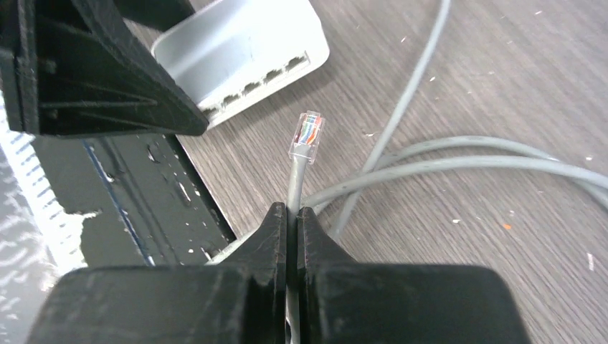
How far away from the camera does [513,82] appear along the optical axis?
198mm

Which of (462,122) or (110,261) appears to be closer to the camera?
(462,122)

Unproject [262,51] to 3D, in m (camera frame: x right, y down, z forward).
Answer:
(-0.021, -0.069, 0.172)

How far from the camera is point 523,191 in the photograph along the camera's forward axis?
0.190 meters

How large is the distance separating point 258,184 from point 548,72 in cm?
20.2

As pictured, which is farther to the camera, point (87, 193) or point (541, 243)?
point (87, 193)

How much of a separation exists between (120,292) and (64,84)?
0.137 m

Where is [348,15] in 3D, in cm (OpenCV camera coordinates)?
(3.4, -11.6, 22.2)

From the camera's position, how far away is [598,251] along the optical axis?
0.180m

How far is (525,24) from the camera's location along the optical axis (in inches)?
7.89

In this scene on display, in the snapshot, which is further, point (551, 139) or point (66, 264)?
point (66, 264)

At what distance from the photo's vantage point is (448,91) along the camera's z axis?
20.4cm

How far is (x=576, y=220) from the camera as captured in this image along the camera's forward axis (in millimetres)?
184

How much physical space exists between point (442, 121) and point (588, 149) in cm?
8.6

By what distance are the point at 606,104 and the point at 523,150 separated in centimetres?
5.6

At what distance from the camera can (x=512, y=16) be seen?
0.665ft

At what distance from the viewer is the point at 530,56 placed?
198 mm

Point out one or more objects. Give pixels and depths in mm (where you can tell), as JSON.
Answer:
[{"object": "plug", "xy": [307, 136], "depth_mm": 138}, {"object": "cable", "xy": [294, 183]}, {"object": "ports", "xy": [256, 84], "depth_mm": 180}]
